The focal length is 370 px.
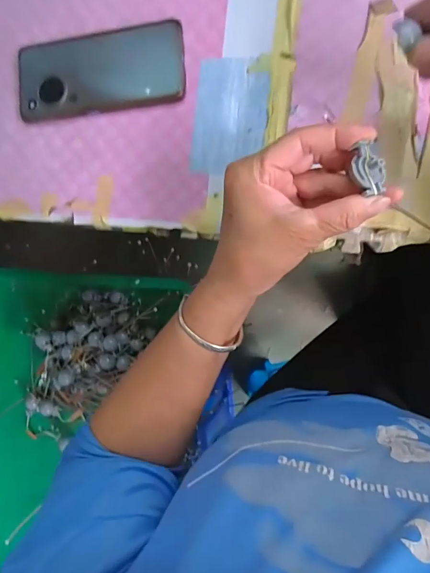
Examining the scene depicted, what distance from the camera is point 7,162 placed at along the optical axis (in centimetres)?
37.2

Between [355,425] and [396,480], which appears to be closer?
[396,480]

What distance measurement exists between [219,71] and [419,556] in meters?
0.382

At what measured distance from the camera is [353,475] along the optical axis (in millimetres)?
239

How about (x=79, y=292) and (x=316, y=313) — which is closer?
(x=79, y=292)

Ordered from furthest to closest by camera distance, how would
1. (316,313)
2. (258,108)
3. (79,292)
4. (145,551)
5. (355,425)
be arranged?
(316,313) → (79,292) → (258,108) → (355,425) → (145,551)

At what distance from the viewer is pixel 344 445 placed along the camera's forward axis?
266 mm

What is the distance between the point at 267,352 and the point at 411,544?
2.821 feet

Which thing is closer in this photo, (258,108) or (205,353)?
(205,353)

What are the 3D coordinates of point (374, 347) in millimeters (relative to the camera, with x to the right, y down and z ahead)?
(210, 81, 485)

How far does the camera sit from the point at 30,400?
0.605 m

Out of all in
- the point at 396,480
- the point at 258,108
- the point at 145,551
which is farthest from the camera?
the point at 258,108

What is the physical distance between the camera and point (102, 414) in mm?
318

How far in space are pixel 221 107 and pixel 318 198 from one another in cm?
14.3

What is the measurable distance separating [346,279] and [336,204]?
74.6 centimetres

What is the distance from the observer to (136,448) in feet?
1.038

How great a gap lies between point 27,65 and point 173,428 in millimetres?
376

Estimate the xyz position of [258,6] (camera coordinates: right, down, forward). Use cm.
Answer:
(4.0, -25.6, 33.6)

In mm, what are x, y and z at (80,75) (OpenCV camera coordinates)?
(-130, -204, 356)

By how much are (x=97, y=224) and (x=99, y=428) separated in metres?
0.189

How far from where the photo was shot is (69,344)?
23.01 inches

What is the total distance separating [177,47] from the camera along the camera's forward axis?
34.6cm

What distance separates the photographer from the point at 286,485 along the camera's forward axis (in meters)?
0.226
